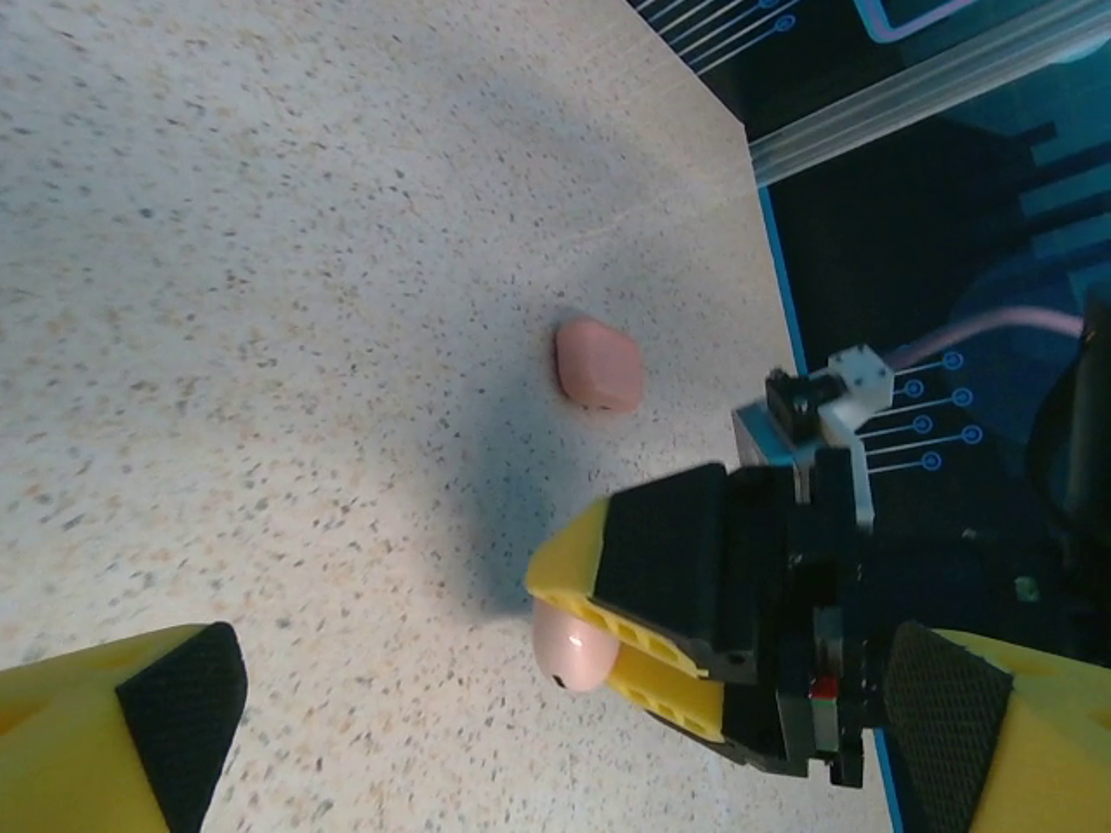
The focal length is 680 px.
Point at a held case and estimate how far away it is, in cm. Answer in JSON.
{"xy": [566, 651], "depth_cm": 21.6}
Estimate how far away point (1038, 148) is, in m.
0.620
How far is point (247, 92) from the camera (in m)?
0.228
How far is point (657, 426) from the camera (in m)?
0.409
